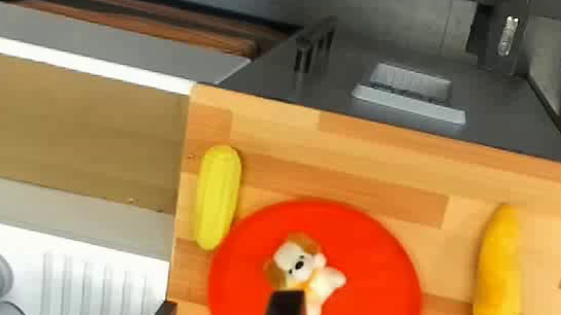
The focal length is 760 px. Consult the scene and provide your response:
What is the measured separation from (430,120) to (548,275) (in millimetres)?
162

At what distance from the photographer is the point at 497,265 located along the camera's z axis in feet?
1.921

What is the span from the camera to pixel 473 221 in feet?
1.968

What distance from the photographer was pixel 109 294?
69.9 cm

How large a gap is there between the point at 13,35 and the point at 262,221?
10.00 inches

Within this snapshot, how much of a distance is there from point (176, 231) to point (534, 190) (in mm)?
305

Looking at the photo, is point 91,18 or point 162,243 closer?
point 162,243

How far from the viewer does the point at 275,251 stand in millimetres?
640

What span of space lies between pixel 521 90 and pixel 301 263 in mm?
382

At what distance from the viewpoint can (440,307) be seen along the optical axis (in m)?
0.626

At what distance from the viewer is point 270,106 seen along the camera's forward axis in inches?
23.99

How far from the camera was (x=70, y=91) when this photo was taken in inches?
29.82

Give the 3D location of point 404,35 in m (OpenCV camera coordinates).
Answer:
(0.189, -0.184, 1.151)

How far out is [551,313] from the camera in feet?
1.990

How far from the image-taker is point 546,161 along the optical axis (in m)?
0.576

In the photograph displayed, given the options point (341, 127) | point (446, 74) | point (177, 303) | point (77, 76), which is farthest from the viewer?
point (446, 74)

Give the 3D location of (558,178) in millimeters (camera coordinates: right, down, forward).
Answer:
(219, 16, 576)

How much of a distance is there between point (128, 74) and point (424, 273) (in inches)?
11.47

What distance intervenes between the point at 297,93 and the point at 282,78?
0.039 metres

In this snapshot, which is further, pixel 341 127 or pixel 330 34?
pixel 330 34

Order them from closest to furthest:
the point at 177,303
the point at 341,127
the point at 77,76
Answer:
the point at 341,127 < the point at 177,303 < the point at 77,76

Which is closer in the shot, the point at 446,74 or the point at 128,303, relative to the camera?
the point at 128,303

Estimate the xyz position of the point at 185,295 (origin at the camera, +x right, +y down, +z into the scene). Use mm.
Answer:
(-84, 124, 681)
